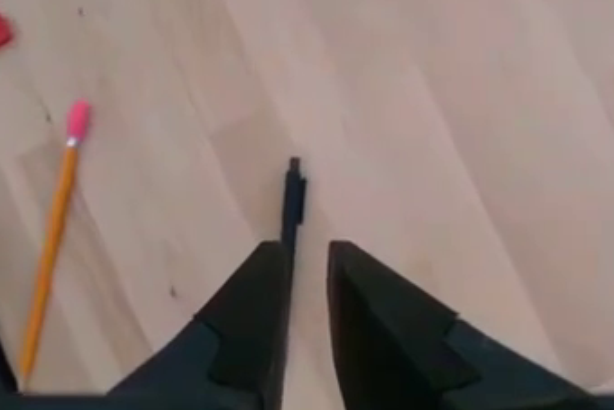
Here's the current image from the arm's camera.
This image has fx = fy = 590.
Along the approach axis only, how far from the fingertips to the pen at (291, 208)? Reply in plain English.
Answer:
The approach depth from the fingertips to the pen at (291, 208) is about 9.9 inches.
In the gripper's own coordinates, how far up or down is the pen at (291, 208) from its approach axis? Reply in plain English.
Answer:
The up/down offset of the pen at (291, 208) from the tool axis, in the tool frame, is 4.0 inches down.
